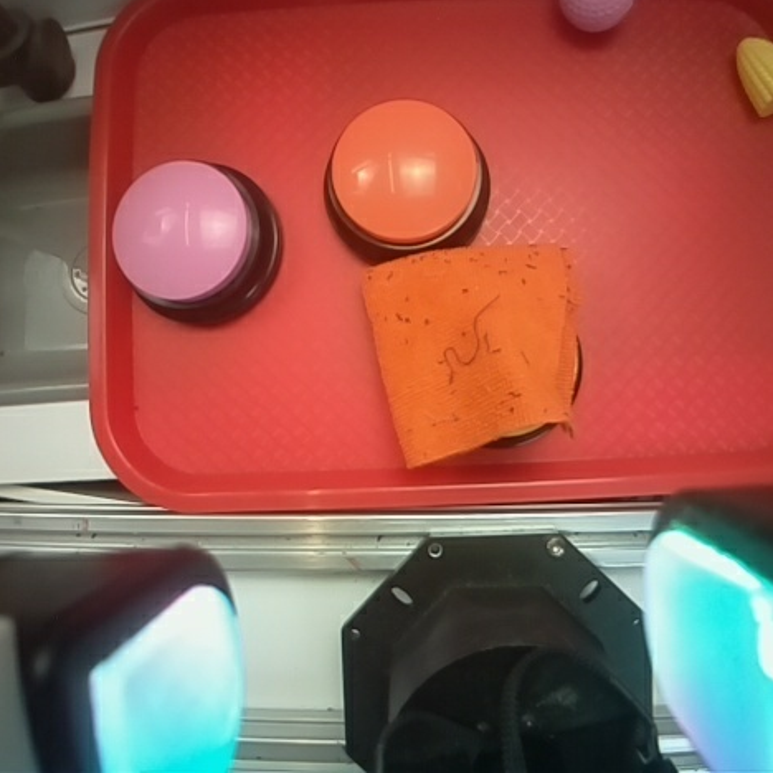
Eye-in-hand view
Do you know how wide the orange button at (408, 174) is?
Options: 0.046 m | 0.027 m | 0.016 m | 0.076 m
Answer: 0.076 m
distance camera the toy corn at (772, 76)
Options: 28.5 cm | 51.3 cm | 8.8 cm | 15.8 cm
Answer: 28.5 cm
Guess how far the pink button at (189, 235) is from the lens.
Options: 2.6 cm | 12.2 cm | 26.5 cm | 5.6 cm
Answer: 26.5 cm
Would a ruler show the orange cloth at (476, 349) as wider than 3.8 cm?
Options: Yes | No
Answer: Yes
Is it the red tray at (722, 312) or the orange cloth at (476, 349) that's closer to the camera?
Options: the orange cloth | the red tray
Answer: the orange cloth
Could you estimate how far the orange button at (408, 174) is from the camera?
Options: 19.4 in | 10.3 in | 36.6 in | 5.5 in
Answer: 10.3 in
